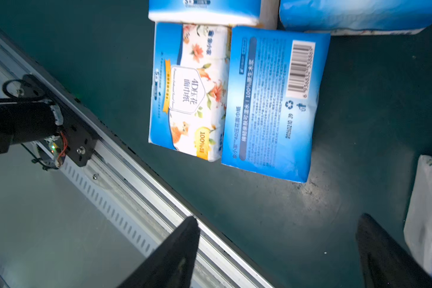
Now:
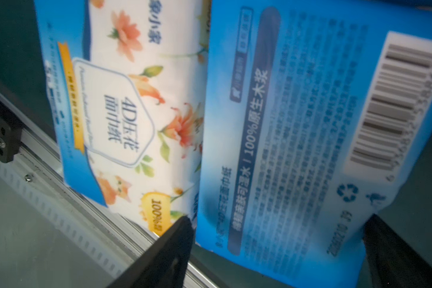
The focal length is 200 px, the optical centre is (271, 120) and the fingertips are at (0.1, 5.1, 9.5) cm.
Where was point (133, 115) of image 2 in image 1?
[196, 87]
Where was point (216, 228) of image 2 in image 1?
[233, 145]
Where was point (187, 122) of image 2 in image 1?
[219, 89]
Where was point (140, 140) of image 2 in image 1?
[198, 98]
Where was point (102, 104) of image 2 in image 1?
[182, 84]
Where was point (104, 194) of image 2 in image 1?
[173, 137]
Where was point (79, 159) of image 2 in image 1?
[163, 117]
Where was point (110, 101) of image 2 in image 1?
[186, 81]
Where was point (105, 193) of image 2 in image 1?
[174, 136]
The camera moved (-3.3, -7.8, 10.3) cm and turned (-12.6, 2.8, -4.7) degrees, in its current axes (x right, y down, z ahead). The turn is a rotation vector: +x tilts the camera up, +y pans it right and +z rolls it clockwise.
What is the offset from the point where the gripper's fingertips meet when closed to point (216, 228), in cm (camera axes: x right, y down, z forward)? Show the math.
In image 1: (233, 145)
Lens distortion: small
Corrected for the turn = (233, 145) rotated by (12.6, -2.8, 4.7) degrees = (223, 97)
Parallax in y = 97 - 228 = -131 px
Pixels from centre = 97 - 120 = -23 px
Depth = (focal length · move down - pixels from centre · move ahead) / parallax = (200 · (-7.8) - (-23) · 10.3) / (-131) = (-1560 - (-236.9)) / (-131) = -1323.1 / (-131) = 10.1 cm
Right of the camera ≈ -2.8 cm
Down from the camera ≈ 5.1 cm
From the fingertips = (right, down, depth) - fingertips = (-2.8, 5.1, 10.1) - (0.1, 5.1, 9.5) = (-2.9, 0.0, 0.6) cm
Between the fingers? maybe
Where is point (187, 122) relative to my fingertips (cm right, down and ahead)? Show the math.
In image 1: (219, 89)
Lens distortion: small
Corrected for the turn = (219, 89) rotated by (12.6, -2.8, 4.7) degrees = (210, 36)
Parallax in y = 36 - 122 = -86 px
Pixels from centre = 36 - 120 = -84 px
Depth = (focal length · move down - pixels from centre · move ahead) / parallax = (200 · (-7.8) - (-84) · 10.3) / (-86) = (-1560 - (-865.2)) / (-86) = -694.8 / (-86) = 8.1 cm
Right of the camera = (x - centre x) · depth / focal length = (187 - 271) · 8.1 / 200 = -3.4 cm
Down from the camera = (y - centre y) · depth / focal length = (122 - 120) · 8.1 / 200 = 0.1 cm
From the fingertips = (right, down, depth) - fingertips = (-3.4, 0.1, 8.1) - (0.1, 5.1, 9.5) = (-3.5, -5.0, -1.4) cm
Between the fingers? no
